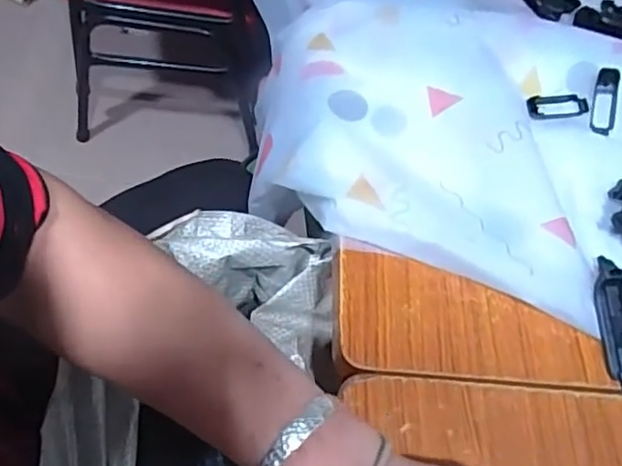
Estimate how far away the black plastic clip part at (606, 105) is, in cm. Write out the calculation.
Edges: (609, 67), (601, 134)
Real size ≈ 5.4 cm
Apparent size = sqrt((609 - 601)^2 + (134 - 67)^2) = 67 px
Focal length ≈ 600 px
Distance = focal length * real size / apparent size = 600 * 5.4 / 67 = 48.4 cm
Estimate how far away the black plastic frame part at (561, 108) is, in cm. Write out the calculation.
Edges: (527, 108), (588, 104)
Real size ≈ 4.9 cm
Apparent size = sqrt((588 - 527)^2 + (108 - 104)^2) = 61 px
Distance = focal length * real size / apparent size = 600 * 4.9 / 61 = 48.2 cm
